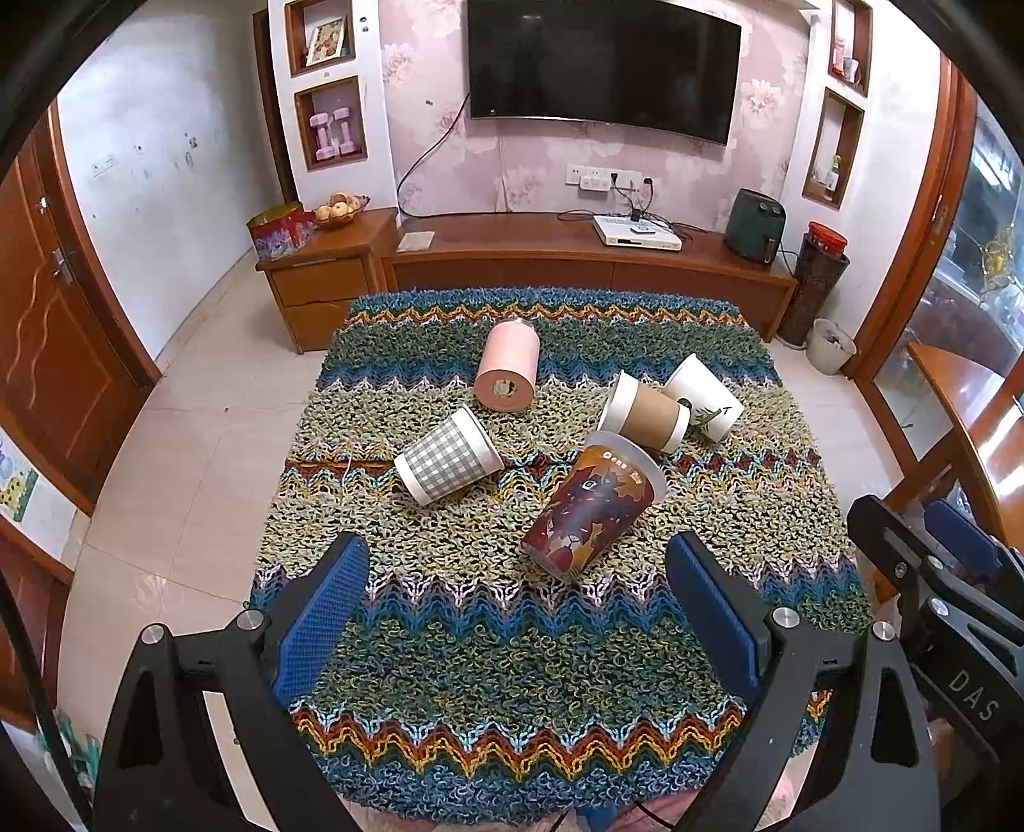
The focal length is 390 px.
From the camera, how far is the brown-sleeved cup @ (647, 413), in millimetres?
368
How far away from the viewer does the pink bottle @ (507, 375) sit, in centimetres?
40
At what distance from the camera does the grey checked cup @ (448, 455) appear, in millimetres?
336
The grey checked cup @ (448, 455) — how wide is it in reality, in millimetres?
57
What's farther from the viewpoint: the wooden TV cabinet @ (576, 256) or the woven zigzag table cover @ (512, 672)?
wooden TV cabinet
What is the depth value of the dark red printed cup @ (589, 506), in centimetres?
29
